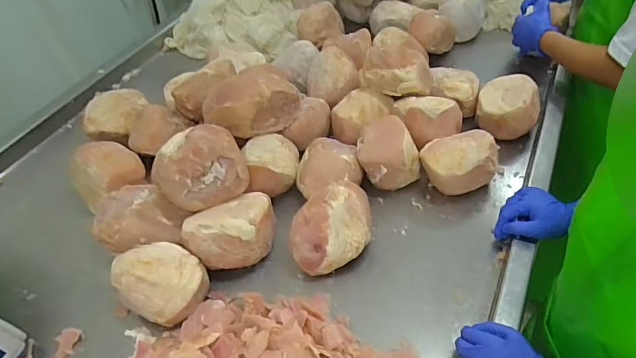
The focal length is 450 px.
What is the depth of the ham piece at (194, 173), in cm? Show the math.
Endpoints: (152, 182), (236, 142)
Physical size ≈ 15.1 cm
Size in the image = √((236 − 152)² + (182 − 142)²) = 93 px
Depth = focal length × physical size / size in the image = 450 × 15.1 / 93 = 73.1 cm
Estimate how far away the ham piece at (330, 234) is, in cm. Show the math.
Endpoints: (330, 183), (330, 273)
Physical size ≈ 14.4 cm
Size in the image = 273 − 183 = 90 px
Depth = focal length × physical size / size in the image = 450 × 14.4 / 90 = 72.0 cm
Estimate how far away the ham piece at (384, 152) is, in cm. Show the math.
Endpoints: (371, 121), (404, 187)
Physical size ≈ 13.4 cm
Size in the image = √((404 − 371)² + (187 − 121)²) = 74 px
Depth = focal length × physical size / size in the image = 450 × 13.4 / 74 = 81.5 cm
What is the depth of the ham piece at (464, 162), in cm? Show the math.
Endpoints: (422, 166), (499, 147)
Physical size ≈ 13.9 cm
Size in the image = √((499 − 422)² + (166 − 147)²) = 79 px
Depth = focal length × physical size / size in the image = 450 × 13.9 / 79 = 79.2 cm
